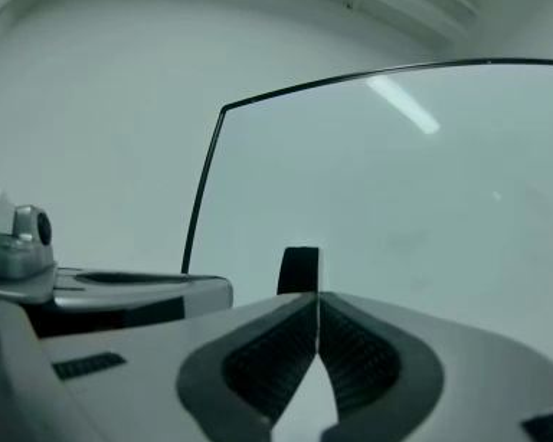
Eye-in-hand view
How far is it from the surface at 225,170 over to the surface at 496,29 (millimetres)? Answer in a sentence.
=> The surface at 225,170 and the surface at 496,29 are 2379 mm apart.
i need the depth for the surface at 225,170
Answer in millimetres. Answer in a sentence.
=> The surface at 225,170 sits 439 mm from the camera.
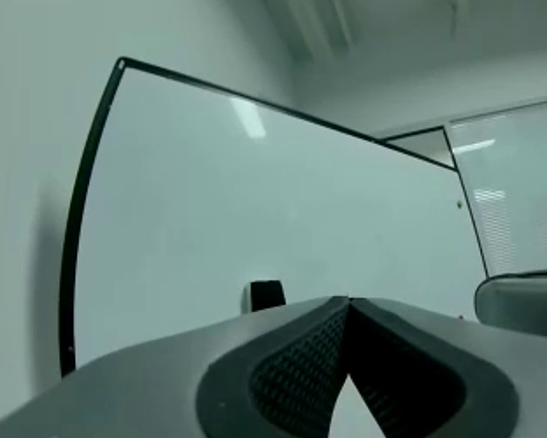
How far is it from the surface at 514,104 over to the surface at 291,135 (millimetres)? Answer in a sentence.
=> The surface at 514,104 and the surface at 291,135 are 2165 mm apart.
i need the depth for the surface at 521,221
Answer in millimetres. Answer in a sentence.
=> The surface at 521,221 sits 1380 mm from the camera.
